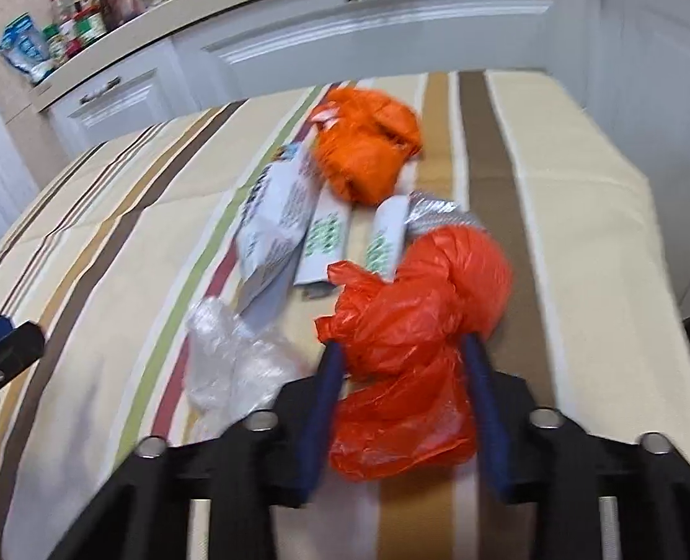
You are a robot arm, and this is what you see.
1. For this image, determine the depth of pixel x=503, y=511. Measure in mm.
97 millimetres
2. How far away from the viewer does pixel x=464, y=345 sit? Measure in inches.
4.3 inches
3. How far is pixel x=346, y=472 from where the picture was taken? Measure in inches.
4.1 inches
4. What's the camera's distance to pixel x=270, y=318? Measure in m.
0.178 metres
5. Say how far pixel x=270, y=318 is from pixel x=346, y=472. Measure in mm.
91 millimetres
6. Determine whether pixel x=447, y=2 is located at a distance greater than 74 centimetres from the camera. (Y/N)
N
